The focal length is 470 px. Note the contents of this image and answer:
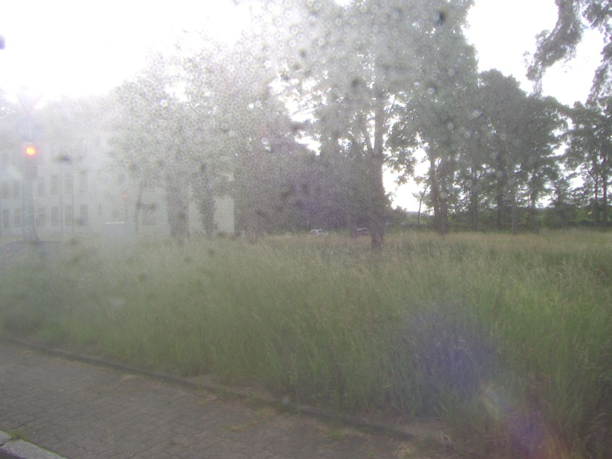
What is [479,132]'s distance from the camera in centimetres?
4730

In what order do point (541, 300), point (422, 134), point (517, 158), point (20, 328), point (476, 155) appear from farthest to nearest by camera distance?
point (476, 155)
point (517, 158)
point (422, 134)
point (20, 328)
point (541, 300)

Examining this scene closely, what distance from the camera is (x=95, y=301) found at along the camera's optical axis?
268 inches

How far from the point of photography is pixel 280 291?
17.2ft

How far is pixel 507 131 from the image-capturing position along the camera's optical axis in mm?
46987

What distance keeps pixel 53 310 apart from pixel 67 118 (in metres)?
10.8

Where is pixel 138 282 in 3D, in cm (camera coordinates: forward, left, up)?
(730, 244, -75)

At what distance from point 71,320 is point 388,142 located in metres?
17.4

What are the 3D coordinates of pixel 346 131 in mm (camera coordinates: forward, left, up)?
(20017, -1765, 3985)

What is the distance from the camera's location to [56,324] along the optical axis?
6395 millimetres

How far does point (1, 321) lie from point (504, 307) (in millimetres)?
6787

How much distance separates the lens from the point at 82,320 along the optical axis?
6.18 meters

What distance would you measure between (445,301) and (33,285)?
6699 mm

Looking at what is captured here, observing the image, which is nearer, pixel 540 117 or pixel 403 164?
pixel 540 117

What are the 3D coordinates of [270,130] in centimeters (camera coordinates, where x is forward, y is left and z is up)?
(2109, 149, 417)

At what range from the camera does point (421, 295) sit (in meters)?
5.08

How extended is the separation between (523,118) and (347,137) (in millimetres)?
14135

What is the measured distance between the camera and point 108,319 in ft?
21.2

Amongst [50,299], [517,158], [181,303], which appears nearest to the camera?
[181,303]

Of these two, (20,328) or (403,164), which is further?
(403,164)

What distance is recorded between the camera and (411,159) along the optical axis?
833 inches

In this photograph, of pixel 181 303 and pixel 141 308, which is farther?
pixel 141 308

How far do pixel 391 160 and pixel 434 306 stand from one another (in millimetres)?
18653
